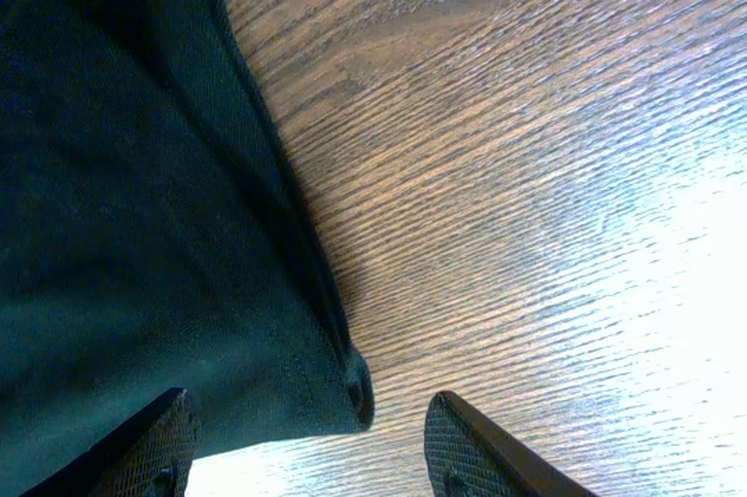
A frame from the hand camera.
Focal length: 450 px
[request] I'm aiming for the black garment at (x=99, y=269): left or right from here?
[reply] left
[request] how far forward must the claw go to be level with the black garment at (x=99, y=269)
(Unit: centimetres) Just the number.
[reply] 6.1
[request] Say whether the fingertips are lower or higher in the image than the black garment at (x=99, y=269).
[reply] lower
